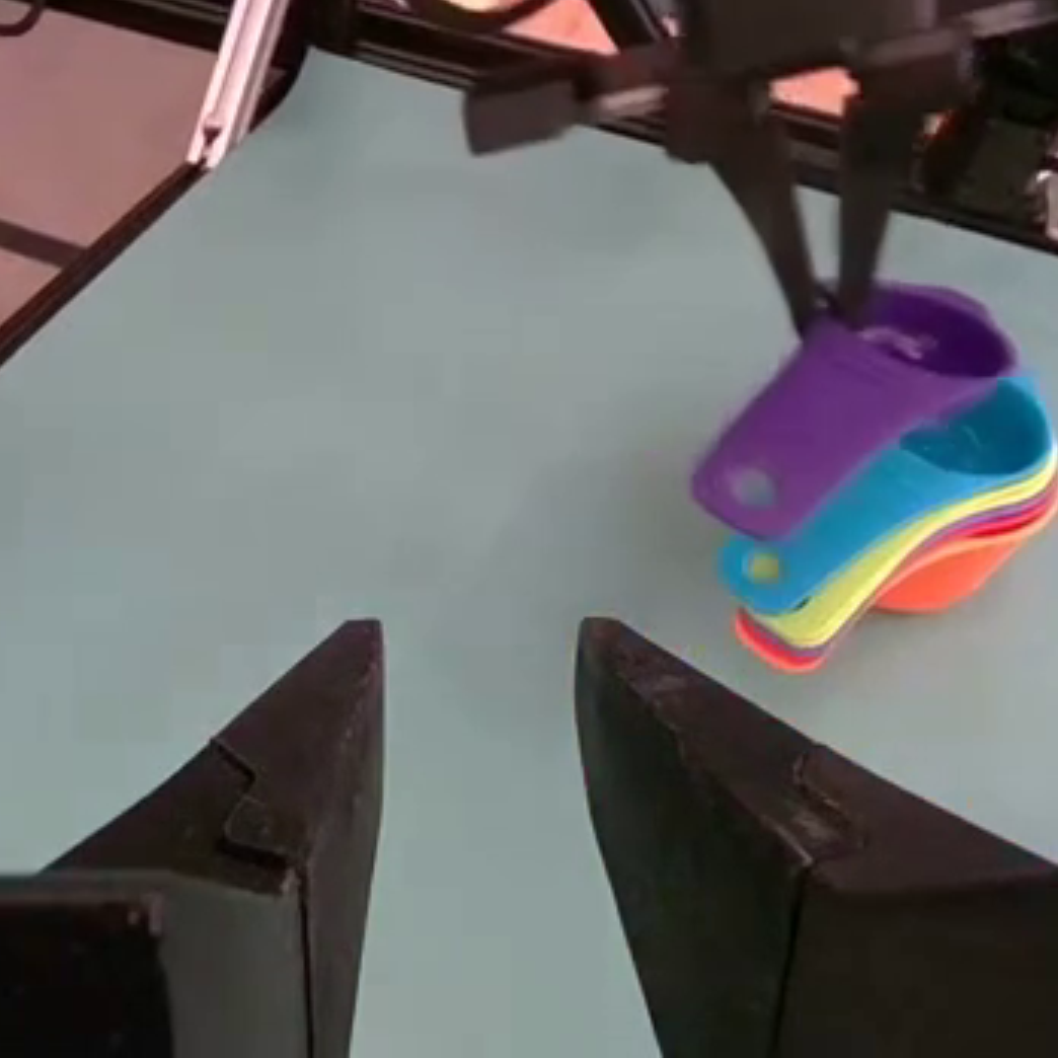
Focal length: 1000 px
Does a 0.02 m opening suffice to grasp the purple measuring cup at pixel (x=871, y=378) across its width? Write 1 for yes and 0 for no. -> 0
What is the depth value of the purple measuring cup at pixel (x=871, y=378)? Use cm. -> 27.5 cm, roughly.
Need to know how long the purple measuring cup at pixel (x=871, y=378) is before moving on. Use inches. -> Best guess, 4.1 in.
